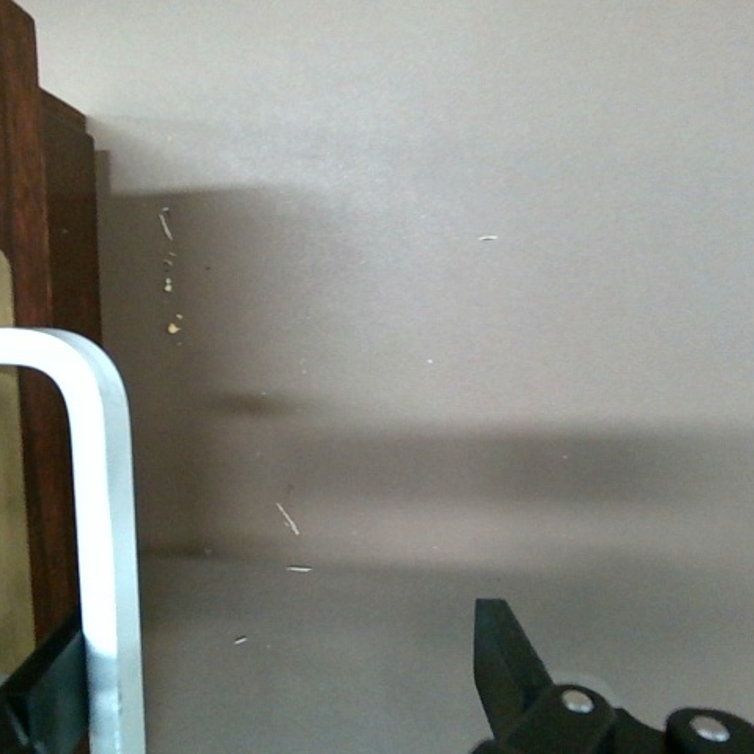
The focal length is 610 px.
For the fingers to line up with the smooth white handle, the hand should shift 4.1 centimetres to the left.
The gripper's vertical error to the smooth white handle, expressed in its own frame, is 6.8 centimetres up.
